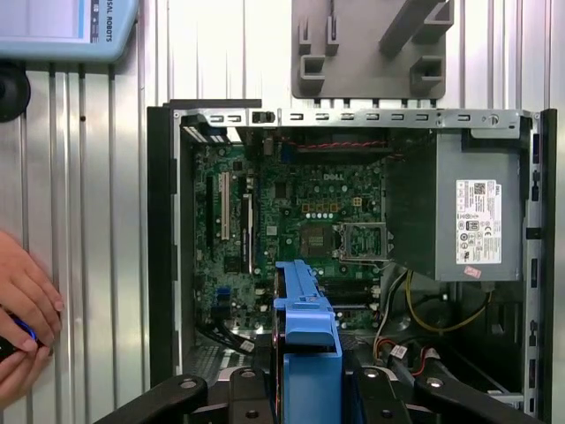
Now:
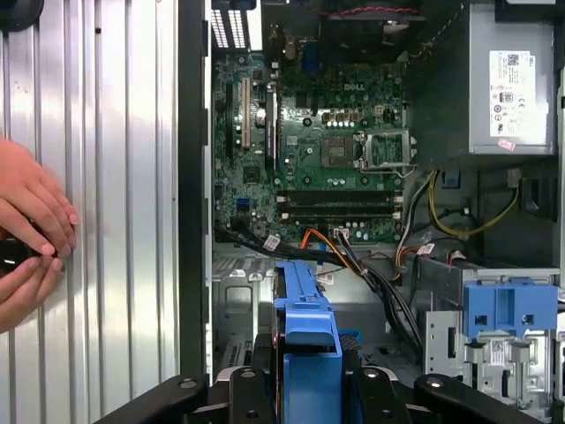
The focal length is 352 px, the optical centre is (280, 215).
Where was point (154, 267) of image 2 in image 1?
[138, 349]
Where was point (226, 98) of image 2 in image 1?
[206, 190]
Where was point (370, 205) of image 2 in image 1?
[348, 294]
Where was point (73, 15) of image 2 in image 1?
[59, 103]
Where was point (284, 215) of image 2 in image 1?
[263, 308]
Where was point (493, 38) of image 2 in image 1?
[460, 167]
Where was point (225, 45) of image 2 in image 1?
[204, 140]
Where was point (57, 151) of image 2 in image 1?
[44, 237]
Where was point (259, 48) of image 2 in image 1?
[239, 141]
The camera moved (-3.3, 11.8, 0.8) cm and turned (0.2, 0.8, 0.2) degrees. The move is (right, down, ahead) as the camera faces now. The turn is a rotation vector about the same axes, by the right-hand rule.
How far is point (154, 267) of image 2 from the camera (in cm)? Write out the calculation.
Same point in image 1: (138, 349)
Lens distortion: small
Corrected for the turn = (138, 349) rotated by (-0.2, -0.8, -0.2) degrees = (133, 352)
Parallax in y = 352 − 267 = 85 px
Pixels from centre = 352 − 215 = 137 px
Depth = (focal length × move down − pixels from centre × move ahead) ÷ parallax = (352 × 11.8 − 137 × 0.8) ÷ 85 = (4153.6 − 109.6) ÷ 85 = 4044 ÷ 85 = 47.6 cm
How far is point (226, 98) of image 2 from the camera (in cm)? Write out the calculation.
Same point in image 1: (206, 190)
Lens distortion: small
Corrected for the turn = (206, 190) rotated by (-0.2, -0.8, -0.2) degrees = (201, 191)
Parallax in y = 191 − 98 = 93 px
Pixels from centre = 191 − 215 = -24 px
Depth = (focal length × move down − pixels from centre × move ahead) ÷ parallax = (352 × 11.8 − (-24) × 0.8) ÷ 93 = (4153.6 − (-19.2)) ÷ 93 = 4172.8 ÷ 93 = 44.9 cm
